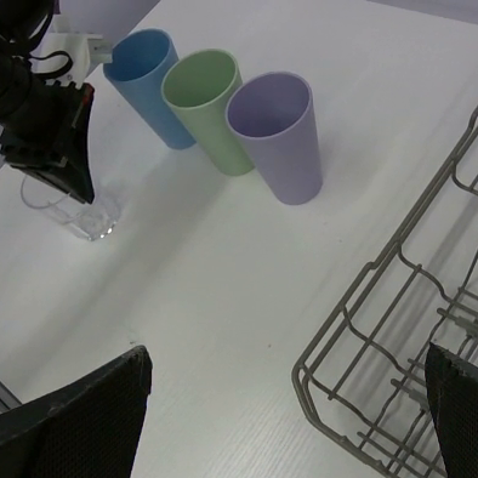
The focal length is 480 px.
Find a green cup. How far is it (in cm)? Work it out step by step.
Position in the image: (198, 87)
Opposite edges: (197, 52), (211, 160)
Apparent size = sqrt((211 - 197)**2 + (160 - 52)**2) = 109 px
Actual size ~ 11.7 cm
Distance from the camera = focal length * actual size / apparent size = 480 * 11.7 / 109 = 51.5 cm
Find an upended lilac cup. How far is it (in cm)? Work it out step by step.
Position in the image: (271, 114)
Opposite edges: (265, 75), (281, 202)
Apparent size = sqrt((281 - 265)**2 + (202 - 75)**2) = 128 px
Actual size ~ 13.6 cm
Distance from the camera = focal length * actual size / apparent size = 480 * 13.6 / 128 = 51.0 cm
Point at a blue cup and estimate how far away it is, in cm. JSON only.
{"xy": [143, 57], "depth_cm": 58.0}
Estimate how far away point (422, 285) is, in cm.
47.5
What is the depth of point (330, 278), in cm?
50.3
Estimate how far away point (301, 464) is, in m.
0.43
